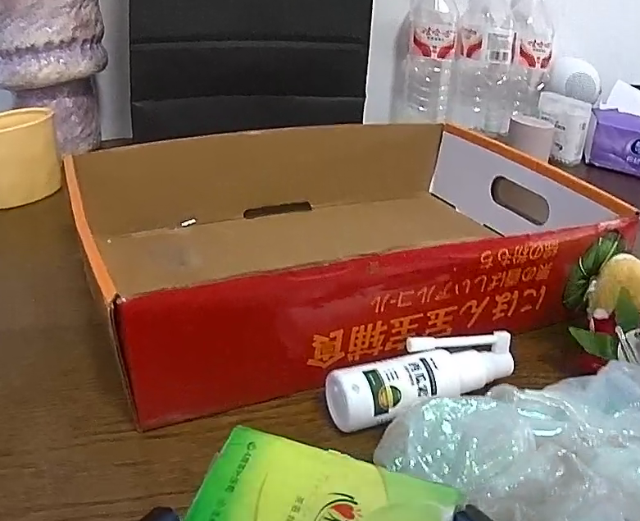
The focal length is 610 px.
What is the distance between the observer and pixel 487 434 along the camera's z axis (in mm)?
205

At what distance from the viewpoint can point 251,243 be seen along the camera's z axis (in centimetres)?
45.4

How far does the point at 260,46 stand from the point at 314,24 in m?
0.06

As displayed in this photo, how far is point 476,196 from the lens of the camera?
51.4 cm

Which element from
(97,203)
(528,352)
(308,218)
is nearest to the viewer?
(528,352)

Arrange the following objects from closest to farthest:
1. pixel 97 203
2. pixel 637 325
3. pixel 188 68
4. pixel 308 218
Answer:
1. pixel 637 325
2. pixel 97 203
3. pixel 308 218
4. pixel 188 68

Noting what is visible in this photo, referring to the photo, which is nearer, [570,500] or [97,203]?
[570,500]

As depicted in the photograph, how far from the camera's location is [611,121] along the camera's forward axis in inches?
28.22

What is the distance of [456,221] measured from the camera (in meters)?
0.52

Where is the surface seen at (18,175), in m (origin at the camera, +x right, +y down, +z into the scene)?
(-0.275, -0.087, 0.517)

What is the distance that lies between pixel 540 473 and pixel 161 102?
55.8 cm

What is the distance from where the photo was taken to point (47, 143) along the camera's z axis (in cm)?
53.5

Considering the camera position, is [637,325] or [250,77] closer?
[637,325]

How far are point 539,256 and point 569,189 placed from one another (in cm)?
12.2

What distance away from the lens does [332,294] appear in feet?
0.93

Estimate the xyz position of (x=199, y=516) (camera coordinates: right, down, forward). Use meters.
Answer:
(-0.029, 0.060, 0.135)

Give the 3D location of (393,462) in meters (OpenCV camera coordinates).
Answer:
(0.026, 0.069, 0.202)

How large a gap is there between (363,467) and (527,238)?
21.2 cm

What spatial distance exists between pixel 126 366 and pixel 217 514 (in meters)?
0.13

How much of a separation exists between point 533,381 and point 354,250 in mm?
175

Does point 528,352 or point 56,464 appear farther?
point 528,352

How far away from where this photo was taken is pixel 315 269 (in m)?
0.27

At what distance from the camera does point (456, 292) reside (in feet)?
1.03
